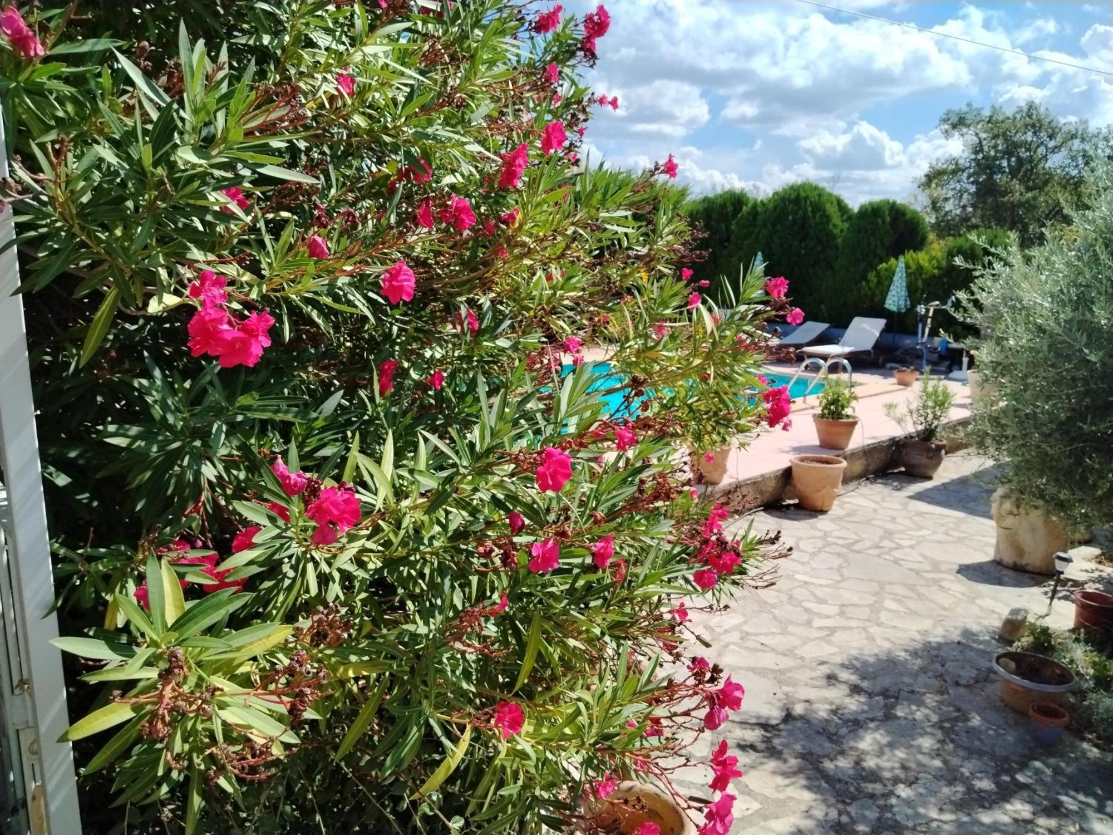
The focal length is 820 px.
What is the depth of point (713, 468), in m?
6.367
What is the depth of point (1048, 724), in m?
3.635
